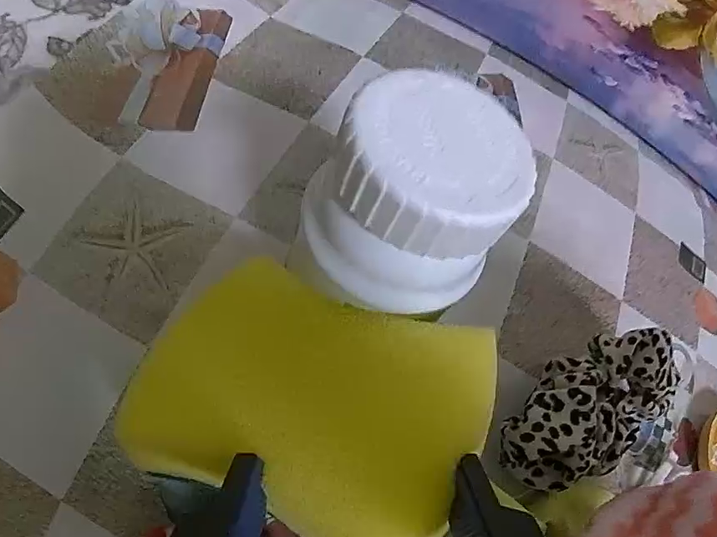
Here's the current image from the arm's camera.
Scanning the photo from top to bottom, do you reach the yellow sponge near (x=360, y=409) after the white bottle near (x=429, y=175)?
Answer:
Yes.
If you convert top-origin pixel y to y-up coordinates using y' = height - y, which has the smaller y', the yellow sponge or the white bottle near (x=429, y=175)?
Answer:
The yellow sponge.
